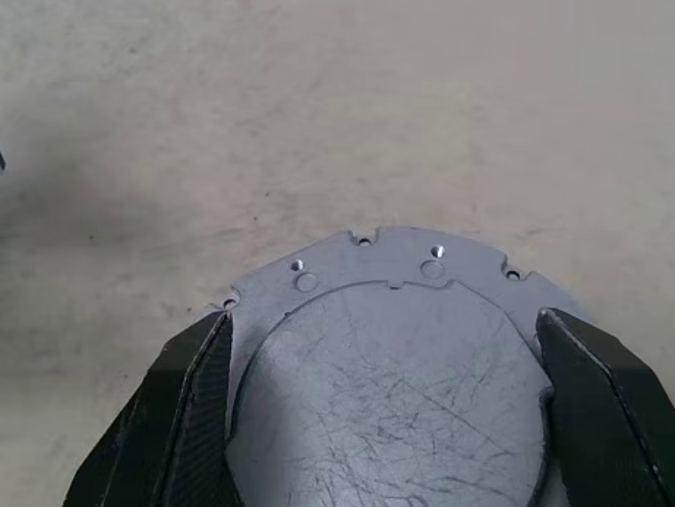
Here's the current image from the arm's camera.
Please verify whether the lens is less than 6 cm from the lid @ x=387, y=435. (Y/N)
N
Which of these is closer to the viewer: the spot at pixel x=502, y=457 or the spot at pixel x=652, y=202?
spot at pixel x=502, y=457
Tell me how far it is between the lid @ x=387, y=435 and the spot at pixel x=420, y=214. Give it in cm.
7.7
Need depth of the spot at pixel x=420, y=214 from the camera. Give it in cm.
15.8
Compare the depth of the spot at pixel x=529, y=411 and the spot at pixel x=486, y=126; which is closer to the camera?
spot at pixel x=529, y=411
Find the real distance, not the image one, between the spot at pixel x=319, y=462 and the spot at pixel x=502, y=457. Give it in cm.
2.9
If I'm looking through this camera, how far away is the spot at pixel x=202, y=261? Give it in cm.
15.6
The spot at pixel x=319, y=462 — depth? Give it in cm.
9.2
